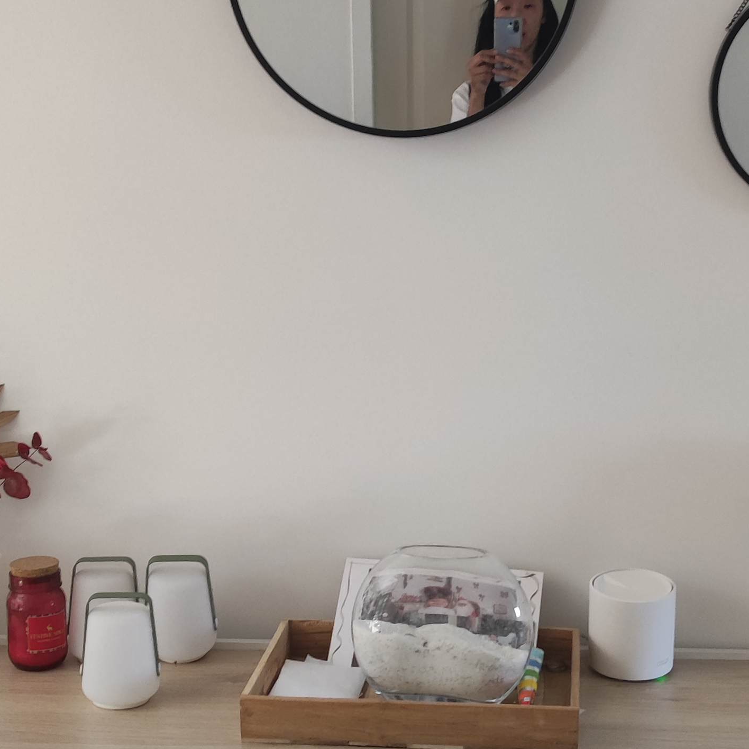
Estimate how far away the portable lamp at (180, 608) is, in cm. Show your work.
Edge pixels: (174, 555), (188, 662)
True size ≈ 14.1 cm
Apparent size = sqrt((188 - 174)^2 + (662 - 555)^2) = 108 px
Focal length ≈ 1770 px
Distance from the camera = focal length * true size / apparent size = 1770 * 14.1 / 108 = 231.1 cm
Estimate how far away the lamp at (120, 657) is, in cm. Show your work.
Edge pixels: (119, 592), (119, 709)
True size ≈ 14.2 cm
Apparent size = 709 - 592 = 117 px
Distance from the camera = focal length * true size / apparent size = 1770 * 14.2 / 117 = 214.8 cm
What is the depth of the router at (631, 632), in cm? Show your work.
Edge pixels: (631, 569), (632, 681)
True size ≈ 14.5 cm
Apparent size = sqrt((632 - 631)^2 + (681 - 569)^2) = 112 px
Distance from the camera = focal length * true size / apparent size = 1770 * 14.5 / 112 = 229.2 cm
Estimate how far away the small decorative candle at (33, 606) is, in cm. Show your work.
Edge pixels: (35, 555), (38, 671)
True size ≈ 15.2 cm
Apparent size = sqrt((38 - 35)^2 + (671 - 555)^2) = 116 px
Distance from the camera = focal length * true size / apparent size = 1770 * 15.2 / 116 = 231.9 cm
